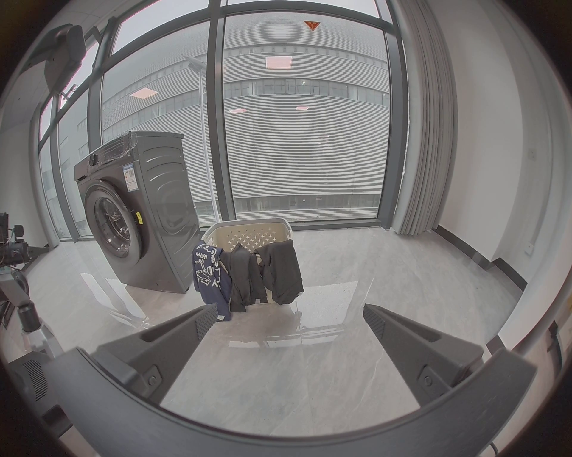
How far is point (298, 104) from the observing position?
1.009 meters

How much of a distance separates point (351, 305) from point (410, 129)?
140.8cm

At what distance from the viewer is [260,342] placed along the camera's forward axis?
1.763ft

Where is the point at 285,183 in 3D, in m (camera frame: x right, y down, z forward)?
(-0.002, -0.385, 1.292)

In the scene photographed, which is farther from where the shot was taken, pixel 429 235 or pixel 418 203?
pixel 429 235

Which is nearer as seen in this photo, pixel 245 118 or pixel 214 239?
pixel 214 239

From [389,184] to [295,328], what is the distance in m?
1.398

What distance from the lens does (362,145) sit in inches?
46.30

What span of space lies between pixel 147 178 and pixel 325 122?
1252mm

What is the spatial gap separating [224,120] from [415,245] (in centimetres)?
189.0

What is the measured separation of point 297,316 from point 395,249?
0.955 m

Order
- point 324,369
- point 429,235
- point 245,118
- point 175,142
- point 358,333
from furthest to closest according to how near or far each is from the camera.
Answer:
1. point 429,235
2. point 245,118
3. point 175,142
4. point 358,333
5. point 324,369

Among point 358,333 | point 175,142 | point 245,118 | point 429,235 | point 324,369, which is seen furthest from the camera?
point 429,235

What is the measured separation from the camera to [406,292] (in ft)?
2.293

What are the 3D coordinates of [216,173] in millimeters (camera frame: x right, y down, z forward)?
(-516, -406, 1055)

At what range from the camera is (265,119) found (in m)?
1.048

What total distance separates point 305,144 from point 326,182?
0.373 metres

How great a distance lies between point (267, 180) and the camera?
126.9 cm

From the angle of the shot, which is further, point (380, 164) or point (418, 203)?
point (380, 164)

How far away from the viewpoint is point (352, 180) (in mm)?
1316

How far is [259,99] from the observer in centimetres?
97.1

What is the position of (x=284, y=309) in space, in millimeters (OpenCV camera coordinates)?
(-8, 387, 686)

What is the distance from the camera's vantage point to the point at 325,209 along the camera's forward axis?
1.426m
